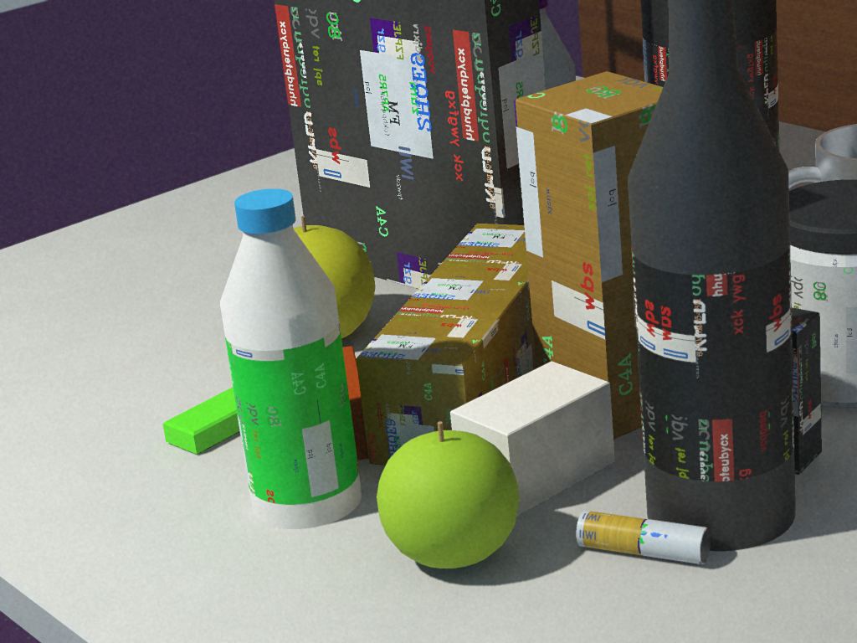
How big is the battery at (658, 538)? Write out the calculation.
Actual size ≈ 6.7 cm
Opposite edges: (576, 527), (710, 546)
Apparent size = sqrt((710 - 576)^2 + (546 - 527)^2) = 135 px
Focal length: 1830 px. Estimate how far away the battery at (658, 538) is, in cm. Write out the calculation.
Depth = focal length * actual size / apparent size = 1830 * 6.7 / 135 = 90.8 cm
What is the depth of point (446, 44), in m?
1.156
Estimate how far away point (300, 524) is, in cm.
97.6
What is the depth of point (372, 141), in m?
1.237
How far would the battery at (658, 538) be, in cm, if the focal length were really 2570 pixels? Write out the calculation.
Depth = focal length * actual size / apparent size = 2570 * 6.7 / 135 = 127.5 cm
